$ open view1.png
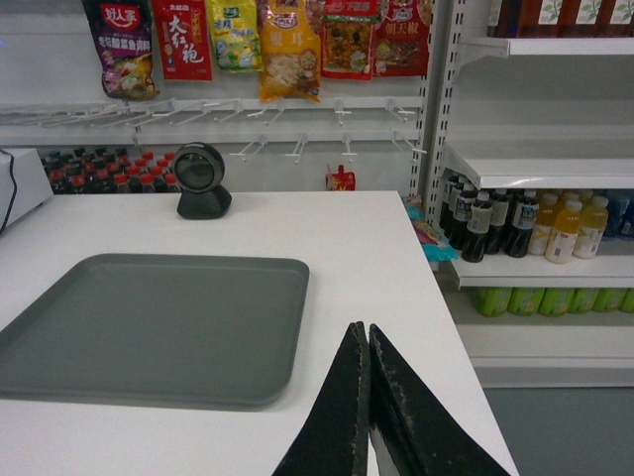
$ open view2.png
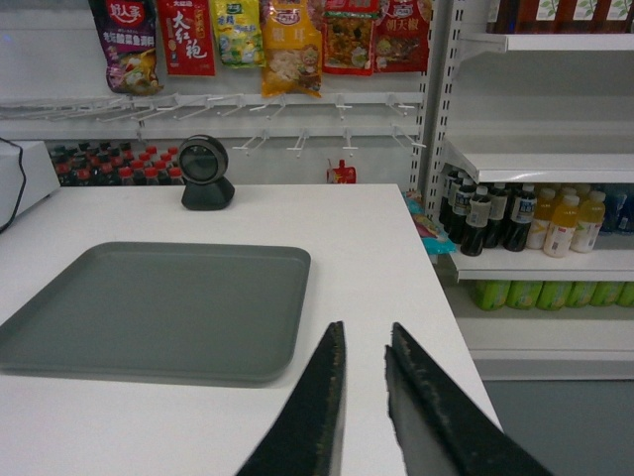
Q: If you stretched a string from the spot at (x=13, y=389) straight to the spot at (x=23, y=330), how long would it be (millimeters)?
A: 96 mm
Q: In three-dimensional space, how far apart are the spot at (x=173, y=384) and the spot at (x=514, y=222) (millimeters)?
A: 1069 mm
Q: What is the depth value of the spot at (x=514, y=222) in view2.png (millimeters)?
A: 1166 mm
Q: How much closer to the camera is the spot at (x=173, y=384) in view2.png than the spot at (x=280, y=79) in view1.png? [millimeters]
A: 723 mm
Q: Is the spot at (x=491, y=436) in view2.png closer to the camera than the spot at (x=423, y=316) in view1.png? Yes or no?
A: yes
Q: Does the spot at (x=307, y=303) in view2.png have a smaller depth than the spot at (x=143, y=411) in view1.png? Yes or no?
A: no
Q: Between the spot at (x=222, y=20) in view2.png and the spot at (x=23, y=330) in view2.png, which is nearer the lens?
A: the spot at (x=23, y=330) in view2.png
